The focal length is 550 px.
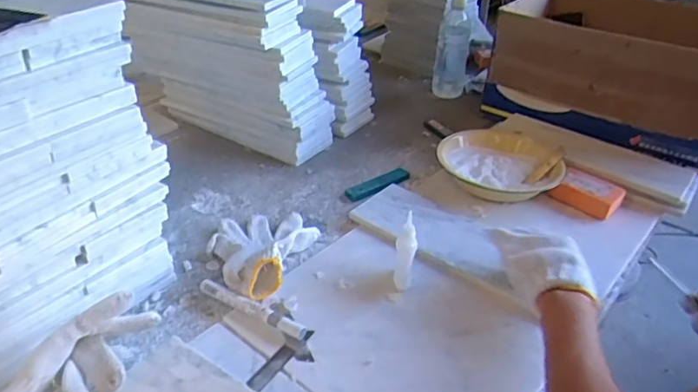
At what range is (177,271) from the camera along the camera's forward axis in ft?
2.241

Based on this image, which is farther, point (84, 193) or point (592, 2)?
point (592, 2)

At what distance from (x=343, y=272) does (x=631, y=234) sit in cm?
40.6

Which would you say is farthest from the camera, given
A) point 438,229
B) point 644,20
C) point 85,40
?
point 644,20

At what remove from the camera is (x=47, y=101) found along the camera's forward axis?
0.506 metres

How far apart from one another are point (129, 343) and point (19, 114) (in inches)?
10.07

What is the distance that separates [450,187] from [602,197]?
21.1cm

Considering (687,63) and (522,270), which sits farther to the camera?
(687,63)

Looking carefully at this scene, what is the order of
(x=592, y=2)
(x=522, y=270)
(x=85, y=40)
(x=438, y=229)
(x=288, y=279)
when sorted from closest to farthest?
(x=85, y=40)
(x=522, y=270)
(x=288, y=279)
(x=438, y=229)
(x=592, y=2)

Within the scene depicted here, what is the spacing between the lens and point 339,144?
959mm

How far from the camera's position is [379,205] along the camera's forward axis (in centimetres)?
78.0

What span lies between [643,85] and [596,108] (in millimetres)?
84

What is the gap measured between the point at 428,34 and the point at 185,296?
77.0 centimetres

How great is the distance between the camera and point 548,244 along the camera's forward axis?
59.4 centimetres

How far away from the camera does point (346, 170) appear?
0.891m

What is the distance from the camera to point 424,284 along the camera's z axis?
65.4cm

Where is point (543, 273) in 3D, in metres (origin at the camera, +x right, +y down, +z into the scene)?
(0.196, 0.079, 0.563)

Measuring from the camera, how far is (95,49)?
53.4 centimetres

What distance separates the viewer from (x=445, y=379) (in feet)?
1.835

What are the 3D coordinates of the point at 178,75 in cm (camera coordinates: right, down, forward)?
(-29.2, -20.8, 94.4)

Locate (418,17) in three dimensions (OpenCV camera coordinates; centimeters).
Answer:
(14.4, -37.3, 115.2)

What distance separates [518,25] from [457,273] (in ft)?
1.514

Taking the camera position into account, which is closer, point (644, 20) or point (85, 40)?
point (85, 40)
